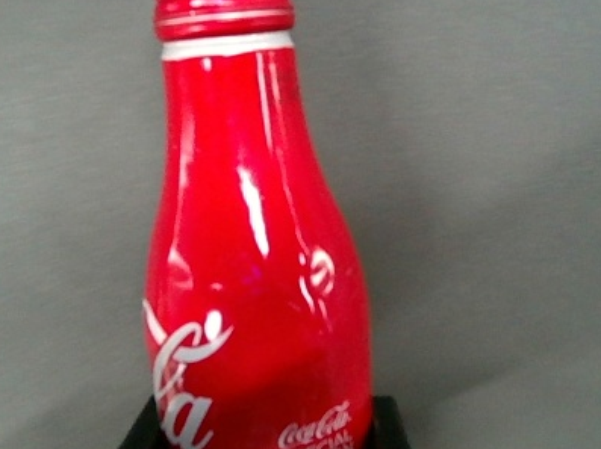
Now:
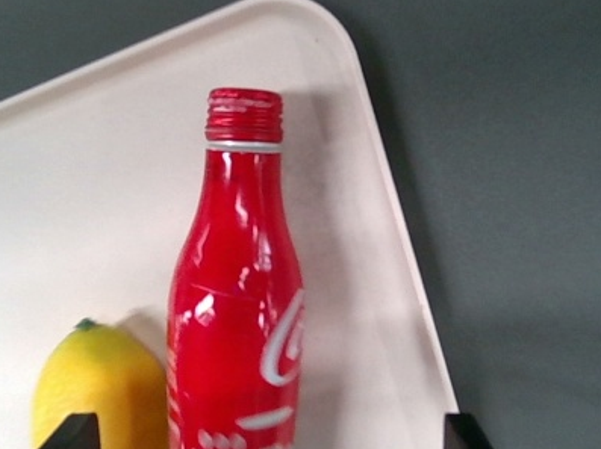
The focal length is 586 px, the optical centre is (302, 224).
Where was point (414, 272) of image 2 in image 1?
out of view
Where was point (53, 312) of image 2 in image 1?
out of view
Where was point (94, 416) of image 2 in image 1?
on the gripper
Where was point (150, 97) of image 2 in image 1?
out of view
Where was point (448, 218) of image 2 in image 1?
out of view
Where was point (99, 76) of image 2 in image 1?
out of view
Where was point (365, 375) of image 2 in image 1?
out of view
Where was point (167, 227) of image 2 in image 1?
out of view
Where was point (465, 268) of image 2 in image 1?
out of view
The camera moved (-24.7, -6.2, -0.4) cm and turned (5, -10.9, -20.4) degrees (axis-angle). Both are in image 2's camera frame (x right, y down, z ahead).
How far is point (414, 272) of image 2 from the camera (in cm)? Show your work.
Same point in image 1: out of view, so can't triangulate
Depth ≈ 21.6 cm
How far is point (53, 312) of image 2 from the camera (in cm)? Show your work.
Same point in image 1: out of view, so can't triangulate
Depth ≈ 26.2 cm
